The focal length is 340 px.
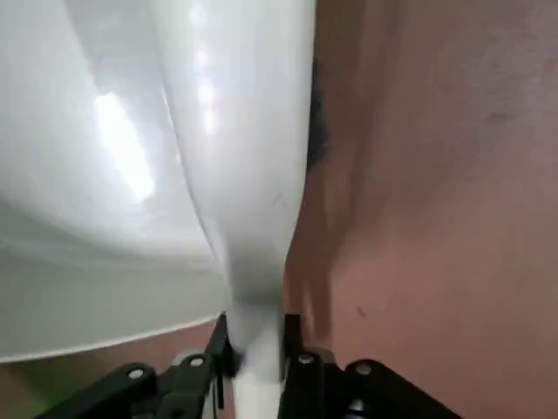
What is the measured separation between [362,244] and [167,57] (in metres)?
0.129

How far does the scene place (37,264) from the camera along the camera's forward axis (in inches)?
7.28

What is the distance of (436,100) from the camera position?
0.459 ft

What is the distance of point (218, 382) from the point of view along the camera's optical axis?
11.6 cm

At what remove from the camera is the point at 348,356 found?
0.221 metres

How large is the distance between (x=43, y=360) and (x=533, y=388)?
344 mm

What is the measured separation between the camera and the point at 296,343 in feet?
0.398

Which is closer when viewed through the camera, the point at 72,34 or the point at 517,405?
the point at 72,34

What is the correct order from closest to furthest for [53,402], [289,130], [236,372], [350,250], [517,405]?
1. [289,130]
2. [236,372]
3. [350,250]
4. [53,402]
5. [517,405]

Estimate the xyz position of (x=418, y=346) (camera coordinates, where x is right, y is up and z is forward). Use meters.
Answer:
(0.091, -0.089, 0.219)

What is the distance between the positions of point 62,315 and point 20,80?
112mm

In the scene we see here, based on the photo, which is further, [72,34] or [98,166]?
[98,166]

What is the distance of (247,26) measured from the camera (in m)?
0.077

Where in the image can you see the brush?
(240, 175)

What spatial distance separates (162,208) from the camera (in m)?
0.187

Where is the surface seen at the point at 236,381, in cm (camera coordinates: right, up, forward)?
(-1.7, -6.8, 13.5)

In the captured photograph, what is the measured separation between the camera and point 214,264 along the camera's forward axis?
189mm

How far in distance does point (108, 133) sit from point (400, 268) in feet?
0.557
